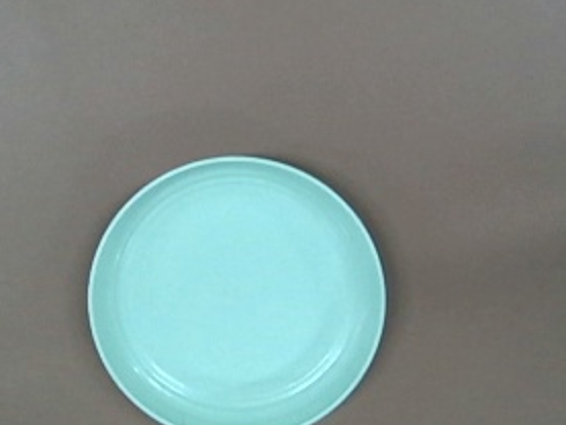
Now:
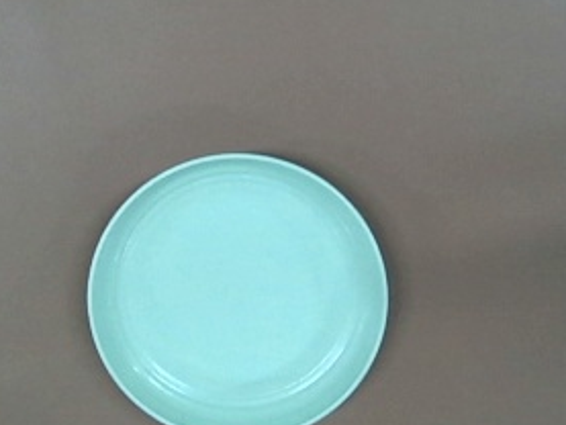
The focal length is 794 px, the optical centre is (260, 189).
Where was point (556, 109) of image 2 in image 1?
[552, 111]
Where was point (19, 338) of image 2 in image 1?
[20, 340]
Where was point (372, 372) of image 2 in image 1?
[370, 374]
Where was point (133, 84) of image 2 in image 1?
[133, 88]
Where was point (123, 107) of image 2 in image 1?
[123, 111]
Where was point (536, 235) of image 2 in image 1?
[532, 237]
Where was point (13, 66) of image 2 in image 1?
[14, 71]
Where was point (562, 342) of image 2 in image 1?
[559, 343]
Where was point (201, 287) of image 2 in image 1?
[200, 288]
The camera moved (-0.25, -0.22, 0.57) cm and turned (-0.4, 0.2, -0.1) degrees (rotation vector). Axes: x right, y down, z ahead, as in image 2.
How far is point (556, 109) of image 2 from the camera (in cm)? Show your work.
Same point in image 1: (552, 111)
Lens distortion: small
With the camera's turn undone = (552, 111) rotated by (0.4, -0.2, 0.1) degrees = (549, 106)
Shift in x = 549 − 556 = -7 px, too small to triangulate
Estimated depth ≈ 52.3 cm
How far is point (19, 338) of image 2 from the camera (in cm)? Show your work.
Same point in image 1: (20, 340)
Lens distortion: small
With the camera's turn undone = (20, 340) rotated by (0.4, -0.2, 0.1) degrees = (17, 334)
Shift in y = 334 − 338 = -4 px, too small to triangulate
Estimated depth ≈ 55.2 cm
